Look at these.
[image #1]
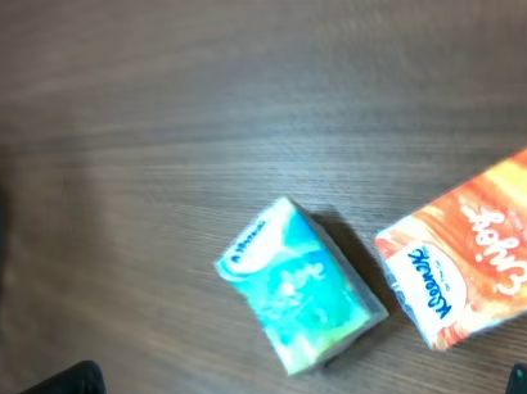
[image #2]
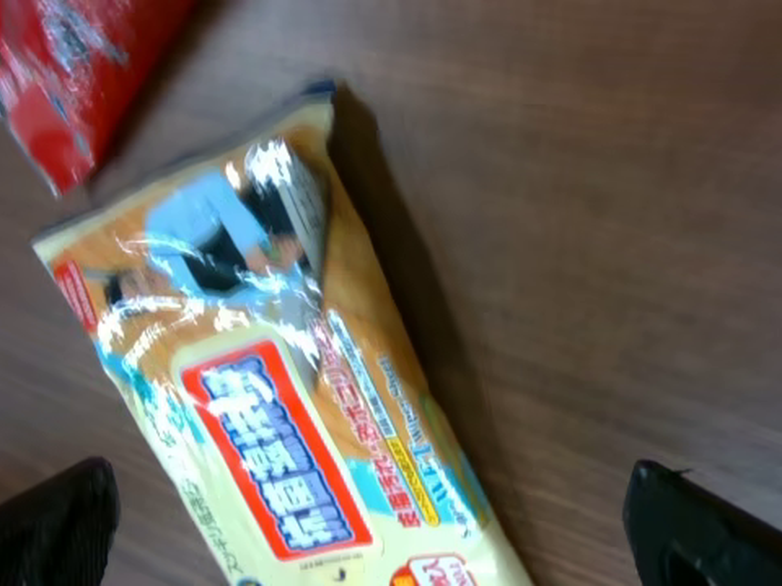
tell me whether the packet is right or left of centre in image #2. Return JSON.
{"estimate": "left"}
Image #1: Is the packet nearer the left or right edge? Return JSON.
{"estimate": "right"}
